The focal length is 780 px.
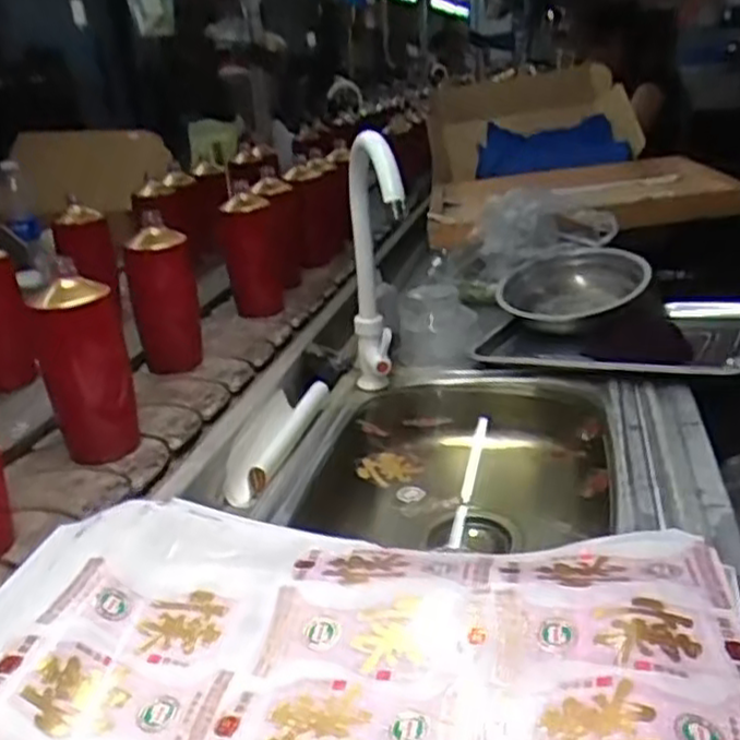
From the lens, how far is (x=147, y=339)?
1.039m

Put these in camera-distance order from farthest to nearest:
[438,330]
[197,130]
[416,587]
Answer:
[197,130]
[438,330]
[416,587]

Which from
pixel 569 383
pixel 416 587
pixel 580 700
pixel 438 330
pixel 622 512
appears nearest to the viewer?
pixel 580 700

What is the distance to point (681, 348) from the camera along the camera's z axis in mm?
1013

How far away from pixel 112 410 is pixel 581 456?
492 mm

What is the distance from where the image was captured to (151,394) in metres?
0.954

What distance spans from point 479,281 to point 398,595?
28.67 inches

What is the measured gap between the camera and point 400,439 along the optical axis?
0.910 meters

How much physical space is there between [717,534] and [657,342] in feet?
1.465

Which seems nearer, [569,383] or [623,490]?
[623,490]

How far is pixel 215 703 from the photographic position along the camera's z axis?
0.507m

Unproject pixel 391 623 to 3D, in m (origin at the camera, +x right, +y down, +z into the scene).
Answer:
(0.015, 0.177, 0.541)

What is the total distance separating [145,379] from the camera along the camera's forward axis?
39.47 inches

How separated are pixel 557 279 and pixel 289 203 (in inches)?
18.69

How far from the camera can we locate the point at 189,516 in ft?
2.220

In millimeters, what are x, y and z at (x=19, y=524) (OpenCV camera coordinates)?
(-326, 144, 721)

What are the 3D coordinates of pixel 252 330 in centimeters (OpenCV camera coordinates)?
(-17.5, -5.9, 115.6)

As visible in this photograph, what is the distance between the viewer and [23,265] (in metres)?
1.561

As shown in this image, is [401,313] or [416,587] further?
[401,313]

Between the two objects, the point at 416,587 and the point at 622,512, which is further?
the point at 622,512

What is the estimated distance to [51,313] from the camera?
754 mm

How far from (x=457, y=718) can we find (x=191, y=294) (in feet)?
2.298

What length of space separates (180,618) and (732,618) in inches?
15.18
